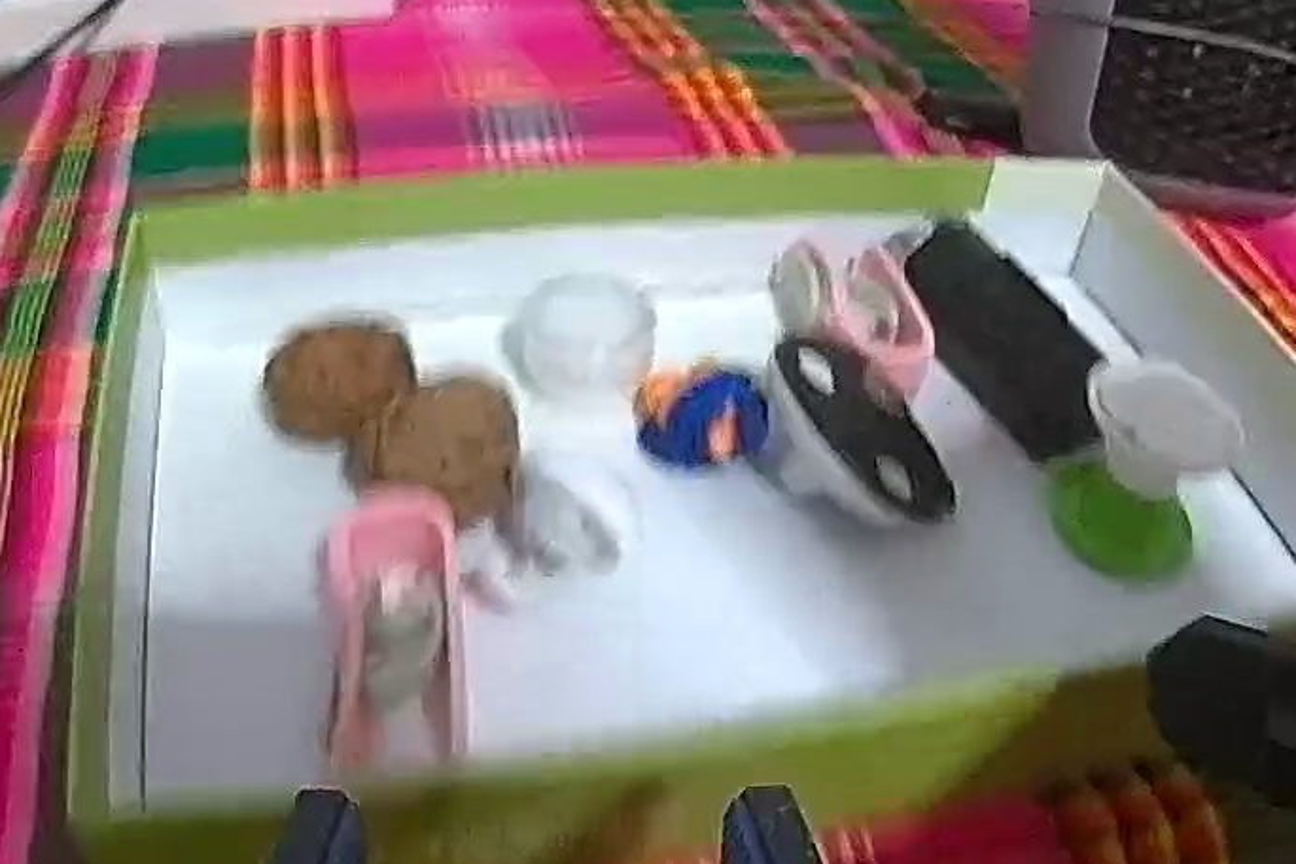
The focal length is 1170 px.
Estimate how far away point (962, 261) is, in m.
0.252
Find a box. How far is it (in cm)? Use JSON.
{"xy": [767, 643], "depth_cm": 20.1}
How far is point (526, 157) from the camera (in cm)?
32.0
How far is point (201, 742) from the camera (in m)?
0.181
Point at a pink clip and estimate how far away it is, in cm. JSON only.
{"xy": [388, 558], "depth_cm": 19.0}
